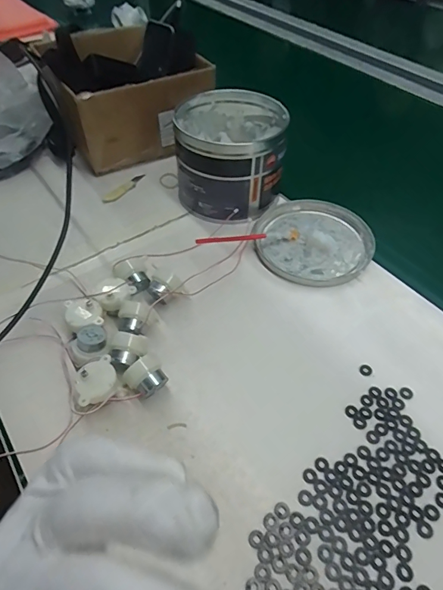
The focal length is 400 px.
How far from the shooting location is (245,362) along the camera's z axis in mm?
363

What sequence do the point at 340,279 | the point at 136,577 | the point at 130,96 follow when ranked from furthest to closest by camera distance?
1. the point at 130,96
2. the point at 340,279
3. the point at 136,577

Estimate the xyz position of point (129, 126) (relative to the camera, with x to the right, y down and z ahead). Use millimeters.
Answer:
(-118, -217, 520)

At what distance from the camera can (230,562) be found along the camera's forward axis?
0.860 ft

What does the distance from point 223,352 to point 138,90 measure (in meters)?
0.344

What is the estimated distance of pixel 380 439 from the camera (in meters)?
0.315

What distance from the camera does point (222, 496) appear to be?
0.948 ft

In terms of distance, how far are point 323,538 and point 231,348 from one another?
6.43 inches

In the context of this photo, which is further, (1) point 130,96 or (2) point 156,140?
(2) point 156,140

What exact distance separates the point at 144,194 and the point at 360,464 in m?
0.394

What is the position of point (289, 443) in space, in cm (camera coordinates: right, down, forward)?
(5.3, 11.6, 31.5)

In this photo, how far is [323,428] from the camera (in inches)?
12.68

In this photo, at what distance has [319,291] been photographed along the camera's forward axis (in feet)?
1.364

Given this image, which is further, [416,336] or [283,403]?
[416,336]

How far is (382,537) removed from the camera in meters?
0.272

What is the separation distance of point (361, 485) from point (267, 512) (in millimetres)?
72

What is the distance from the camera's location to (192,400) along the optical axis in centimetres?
33.6

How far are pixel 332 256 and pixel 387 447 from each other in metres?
0.210

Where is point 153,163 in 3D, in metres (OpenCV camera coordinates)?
(-0.095, -0.185, 0.565)

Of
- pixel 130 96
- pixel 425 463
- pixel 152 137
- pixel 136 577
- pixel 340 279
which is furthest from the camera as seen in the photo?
pixel 152 137

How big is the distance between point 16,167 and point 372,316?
1.578ft

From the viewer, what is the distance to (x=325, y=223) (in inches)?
19.23

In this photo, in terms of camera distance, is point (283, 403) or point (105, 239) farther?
point (105, 239)
